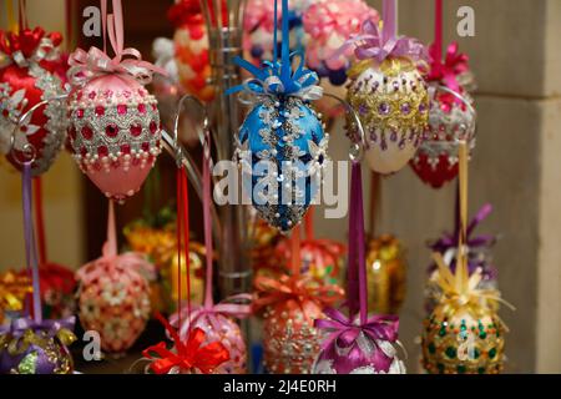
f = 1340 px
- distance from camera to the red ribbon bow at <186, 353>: 34 inches
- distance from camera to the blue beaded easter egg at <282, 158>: 31 inches
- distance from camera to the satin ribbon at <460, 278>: 37 inches
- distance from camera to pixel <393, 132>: 34 inches
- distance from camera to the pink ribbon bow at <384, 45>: 34 inches
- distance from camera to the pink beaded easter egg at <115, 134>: 32 inches
